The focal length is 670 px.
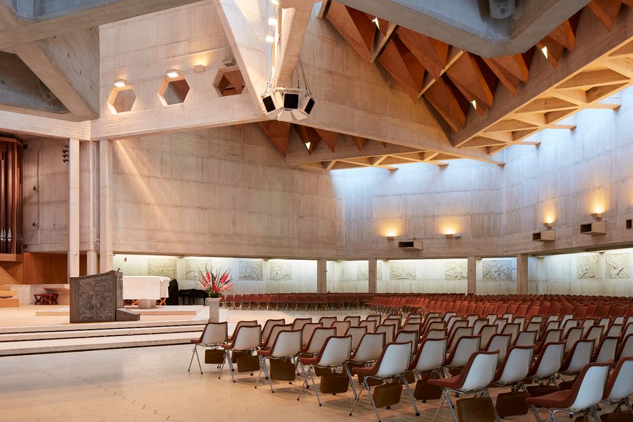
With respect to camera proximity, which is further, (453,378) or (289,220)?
(289,220)

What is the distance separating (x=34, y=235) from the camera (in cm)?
2341

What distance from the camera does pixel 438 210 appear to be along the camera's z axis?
90.2 feet

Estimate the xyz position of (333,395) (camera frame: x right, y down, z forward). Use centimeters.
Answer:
(17, 192, 704)

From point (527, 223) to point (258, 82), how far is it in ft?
37.6

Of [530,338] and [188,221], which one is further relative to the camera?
[188,221]

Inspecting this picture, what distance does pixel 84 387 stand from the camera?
7526 mm

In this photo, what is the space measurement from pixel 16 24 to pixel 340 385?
178 inches

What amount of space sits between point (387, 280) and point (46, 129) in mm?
15528

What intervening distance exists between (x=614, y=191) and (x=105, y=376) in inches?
599

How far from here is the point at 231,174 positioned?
25.6 metres

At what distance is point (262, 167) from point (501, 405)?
2158cm

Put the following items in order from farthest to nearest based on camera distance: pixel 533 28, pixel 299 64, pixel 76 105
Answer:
pixel 299 64 > pixel 76 105 > pixel 533 28

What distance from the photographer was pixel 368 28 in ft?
65.8

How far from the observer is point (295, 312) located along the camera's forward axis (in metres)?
22.1

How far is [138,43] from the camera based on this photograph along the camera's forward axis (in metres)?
21.5

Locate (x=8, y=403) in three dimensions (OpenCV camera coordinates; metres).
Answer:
(-3.05, 1.90, 6.56)

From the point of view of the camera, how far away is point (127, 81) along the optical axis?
21.7 meters

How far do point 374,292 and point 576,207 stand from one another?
9.78 meters

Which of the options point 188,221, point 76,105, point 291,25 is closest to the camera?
point 76,105

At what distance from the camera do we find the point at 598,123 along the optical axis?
19.7m

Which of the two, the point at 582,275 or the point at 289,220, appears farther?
the point at 289,220

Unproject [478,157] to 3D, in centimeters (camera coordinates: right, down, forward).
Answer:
(605, -202, 2509)
